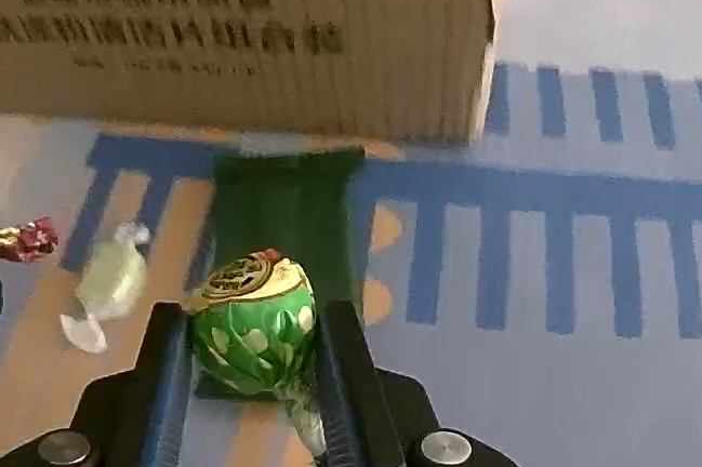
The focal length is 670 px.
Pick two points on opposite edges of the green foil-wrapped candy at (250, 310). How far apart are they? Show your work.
True size ~ 2.6 cm
Edge pixels: (244, 396), (256, 250)
Apparent size = sqrt((256 - 244)**2 + (396 - 250)**2) = 146 px
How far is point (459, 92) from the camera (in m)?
0.209
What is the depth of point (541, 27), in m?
0.267
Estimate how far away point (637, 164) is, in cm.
21.7
